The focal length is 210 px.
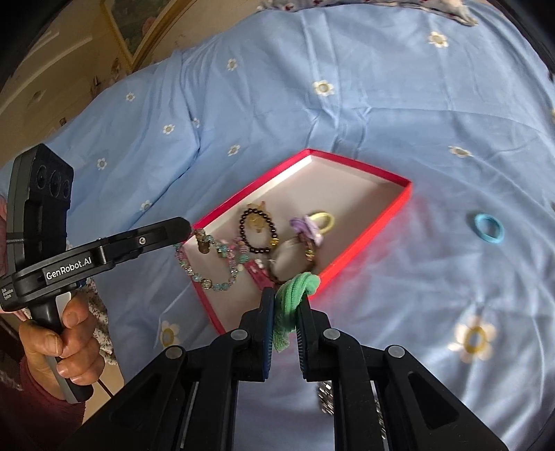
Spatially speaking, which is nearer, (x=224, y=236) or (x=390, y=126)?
(x=224, y=236)

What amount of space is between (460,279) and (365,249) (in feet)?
0.370

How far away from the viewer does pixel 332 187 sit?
0.317 metres

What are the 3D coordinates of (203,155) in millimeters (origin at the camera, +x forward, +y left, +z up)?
(703, 286, 301)

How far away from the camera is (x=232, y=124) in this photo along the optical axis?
24.07 inches

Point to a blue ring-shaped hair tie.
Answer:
(488, 227)

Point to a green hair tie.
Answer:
(295, 287)

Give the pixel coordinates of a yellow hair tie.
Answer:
(324, 220)

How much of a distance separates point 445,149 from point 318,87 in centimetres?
31.1

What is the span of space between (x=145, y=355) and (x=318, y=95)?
0.615 meters

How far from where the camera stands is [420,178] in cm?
24.9

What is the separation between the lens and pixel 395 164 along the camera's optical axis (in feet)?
0.937

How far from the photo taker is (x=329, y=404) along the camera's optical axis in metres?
0.127

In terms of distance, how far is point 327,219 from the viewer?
0.273 metres

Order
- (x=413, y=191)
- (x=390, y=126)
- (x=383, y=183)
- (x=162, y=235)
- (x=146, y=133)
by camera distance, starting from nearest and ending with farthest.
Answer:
(x=162, y=235), (x=413, y=191), (x=383, y=183), (x=390, y=126), (x=146, y=133)

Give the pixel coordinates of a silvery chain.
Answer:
[324, 395]

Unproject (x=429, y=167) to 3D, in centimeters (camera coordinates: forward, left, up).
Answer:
(25.1, -22.0, 10.6)

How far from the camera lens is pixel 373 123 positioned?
379mm

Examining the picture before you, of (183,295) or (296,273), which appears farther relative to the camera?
(183,295)

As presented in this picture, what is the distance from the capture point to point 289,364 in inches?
6.49

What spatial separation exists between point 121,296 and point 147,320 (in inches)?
6.27

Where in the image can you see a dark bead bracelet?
(258, 232)

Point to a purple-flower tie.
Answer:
[307, 229]
